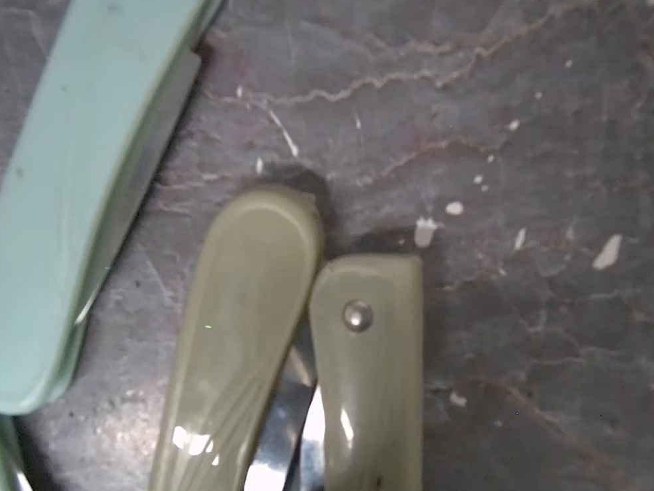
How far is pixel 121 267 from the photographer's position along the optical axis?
0.097 m

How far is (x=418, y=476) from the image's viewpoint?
7.8 cm

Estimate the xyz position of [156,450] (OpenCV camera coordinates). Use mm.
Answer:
(-33, 38, 88)

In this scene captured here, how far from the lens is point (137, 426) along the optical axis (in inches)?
3.82

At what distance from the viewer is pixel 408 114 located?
88 mm

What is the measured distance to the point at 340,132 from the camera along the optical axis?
90 millimetres

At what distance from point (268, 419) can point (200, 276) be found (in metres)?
0.030

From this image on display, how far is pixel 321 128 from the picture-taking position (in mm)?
90

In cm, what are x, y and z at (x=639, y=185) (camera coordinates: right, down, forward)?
(6.1, -1.1, 8.2)

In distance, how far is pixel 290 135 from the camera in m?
0.091

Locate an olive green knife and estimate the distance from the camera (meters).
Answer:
(369, 413), 0.078 meters

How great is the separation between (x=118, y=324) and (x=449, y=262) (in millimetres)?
70

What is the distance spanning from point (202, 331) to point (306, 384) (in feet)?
0.074

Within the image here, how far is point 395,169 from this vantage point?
89mm

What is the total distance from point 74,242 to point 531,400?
0.308ft
